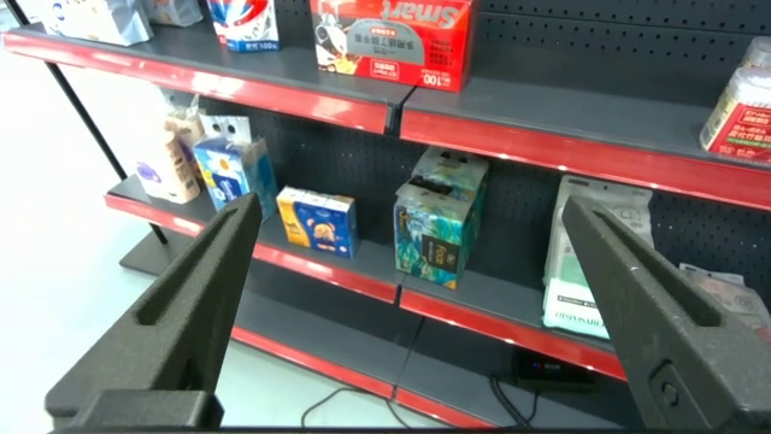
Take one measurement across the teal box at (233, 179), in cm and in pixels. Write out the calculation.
Real size ≈ 15.3 cm
Edges: (204, 179), (275, 179)
Size in pixels = 275 − 204 = 71 px
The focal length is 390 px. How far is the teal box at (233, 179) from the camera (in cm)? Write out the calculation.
Depth = focal length × real size ÷ size in pixels = 390 × 15.3 ÷ 71 = 84.0 cm
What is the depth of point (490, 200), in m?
0.90
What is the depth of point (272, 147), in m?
1.06
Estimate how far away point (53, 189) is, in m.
1.56
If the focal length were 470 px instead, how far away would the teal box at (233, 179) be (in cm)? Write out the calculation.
Depth = focal length × real size ÷ size in pixels = 470 × 15.3 ÷ 71 = 101.3 cm
